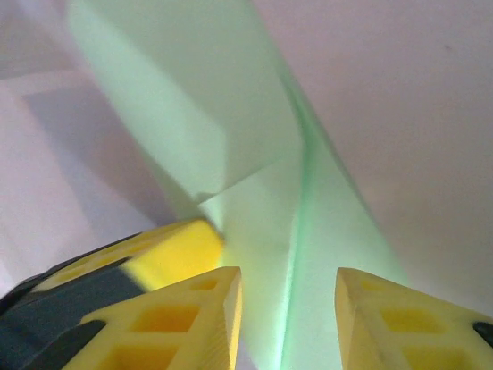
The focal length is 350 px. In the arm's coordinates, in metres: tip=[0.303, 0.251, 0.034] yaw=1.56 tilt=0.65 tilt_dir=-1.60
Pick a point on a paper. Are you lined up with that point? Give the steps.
Paper: at (268, 186)
Where the gripper would land if it went straight down: (332, 241)
Error right in the picture: about -0.026 m
Error up in the picture: about 0.011 m
Picture right, in the arm's axes = (cos(yaw), sin(yaw)) = (cos(1.56), sin(1.56)) = (0.011, 1.000)
Picture up, in the arm's axes = (-sin(yaw), cos(yaw)) = (-1.000, 0.011)
Move = error right * picture right + error up * picture up = -0.026 * (0.011, 1.000) + 0.011 * (-1.000, 0.011) = (-0.011, -0.026) m
Goal = tip + move = (0.303, 0.251) + (-0.011, -0.026) = (0.292, 0.225) m
Distance to move = sqrt((-0.011)^2 + (-0.026)^2) = 0.028 m
Lined up (within 0.02 m)? 0.028 >= 0.02, so no
